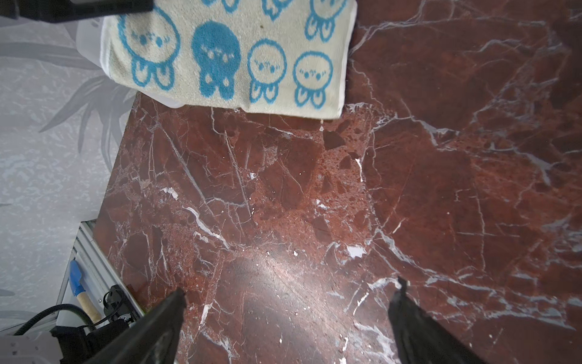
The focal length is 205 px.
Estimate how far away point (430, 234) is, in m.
0.213
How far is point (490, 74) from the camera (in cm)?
19.8
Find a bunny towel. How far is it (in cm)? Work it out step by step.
Pixel: (227, 56)
Endpoints: (100, 59), (346, 59)
Apparent span = 346 − 100 = 246 px
Physical span ≈ 25.7 cm
Distance = focal length × physical span / apparent span = 205 × 25.7 / 246 = 21.4 cm
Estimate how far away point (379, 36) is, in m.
0.244
